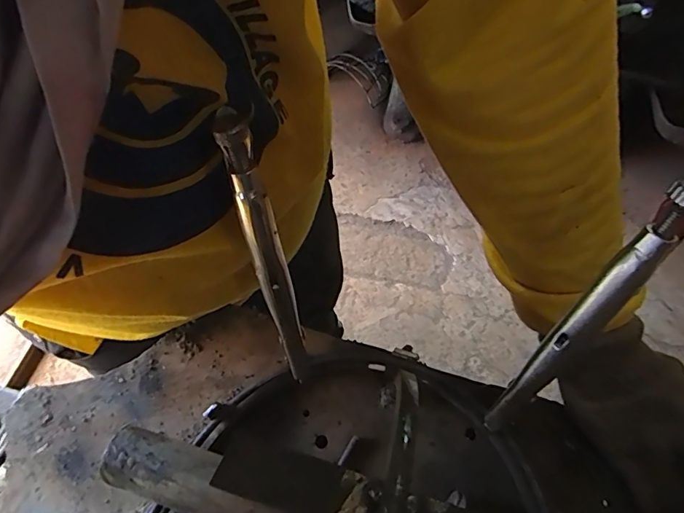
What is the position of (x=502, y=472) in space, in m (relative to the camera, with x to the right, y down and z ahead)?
(0.100, 0.135, 0.294)

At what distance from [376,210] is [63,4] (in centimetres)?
132.8

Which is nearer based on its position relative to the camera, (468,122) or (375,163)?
(468,122)

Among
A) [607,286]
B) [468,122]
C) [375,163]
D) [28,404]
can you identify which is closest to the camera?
[607,286]

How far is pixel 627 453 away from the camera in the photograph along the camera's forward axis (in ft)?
0.924

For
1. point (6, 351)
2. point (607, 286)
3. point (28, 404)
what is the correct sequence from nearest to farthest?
point (607, 286) < point (28, 404) < point (6, 351)

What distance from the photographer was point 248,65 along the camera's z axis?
223 mm

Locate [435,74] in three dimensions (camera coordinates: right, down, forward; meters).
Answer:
(0.046, -0.090, 0.233)

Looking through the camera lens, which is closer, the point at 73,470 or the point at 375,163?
the point at 73,470

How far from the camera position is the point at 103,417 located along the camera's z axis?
0.998 feet

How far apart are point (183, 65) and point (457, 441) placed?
0.270m

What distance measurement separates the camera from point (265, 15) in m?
0.194

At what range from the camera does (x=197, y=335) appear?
1.083ft

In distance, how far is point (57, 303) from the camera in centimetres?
24.4

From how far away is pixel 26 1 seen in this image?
0.369 ft

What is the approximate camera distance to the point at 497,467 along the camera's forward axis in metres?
0.296

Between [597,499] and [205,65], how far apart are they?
32.8 centimetres

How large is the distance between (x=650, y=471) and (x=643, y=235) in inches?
7.01

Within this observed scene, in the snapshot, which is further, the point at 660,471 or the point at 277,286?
the point at 660,471

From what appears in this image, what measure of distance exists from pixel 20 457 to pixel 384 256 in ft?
3.676

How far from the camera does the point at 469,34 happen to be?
0.207 m

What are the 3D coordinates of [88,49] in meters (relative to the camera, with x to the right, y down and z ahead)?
(-0.071, -0.058, 0.129)

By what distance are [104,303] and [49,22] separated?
0.538 feet
